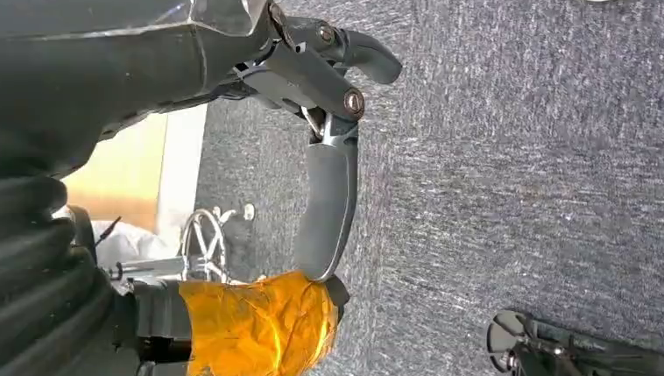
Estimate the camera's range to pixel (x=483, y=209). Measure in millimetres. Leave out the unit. 620
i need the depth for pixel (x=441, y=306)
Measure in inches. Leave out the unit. 26.6
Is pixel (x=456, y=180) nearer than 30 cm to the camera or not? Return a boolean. False
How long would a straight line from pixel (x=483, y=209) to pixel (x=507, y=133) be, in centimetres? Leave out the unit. 12.7
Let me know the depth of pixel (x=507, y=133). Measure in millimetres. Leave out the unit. 594
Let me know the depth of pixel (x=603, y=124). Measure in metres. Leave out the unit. 0.502
